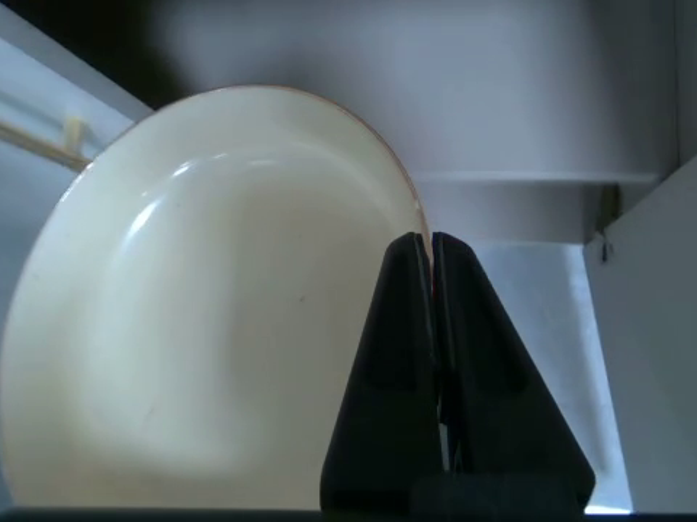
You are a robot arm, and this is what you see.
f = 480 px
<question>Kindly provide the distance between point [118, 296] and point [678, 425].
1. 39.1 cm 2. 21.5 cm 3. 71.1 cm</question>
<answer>1.</answer>
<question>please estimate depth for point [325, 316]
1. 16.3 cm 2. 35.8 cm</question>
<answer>1.</answer>
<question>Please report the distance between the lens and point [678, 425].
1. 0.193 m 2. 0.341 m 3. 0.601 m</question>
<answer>2.</answer>
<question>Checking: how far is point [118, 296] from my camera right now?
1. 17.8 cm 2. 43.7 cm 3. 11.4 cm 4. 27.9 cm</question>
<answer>1.</answer>
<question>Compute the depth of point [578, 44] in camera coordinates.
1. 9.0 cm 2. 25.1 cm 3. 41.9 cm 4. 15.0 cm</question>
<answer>3.</answer>
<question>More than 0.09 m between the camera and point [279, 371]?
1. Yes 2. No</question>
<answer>1.</answer>
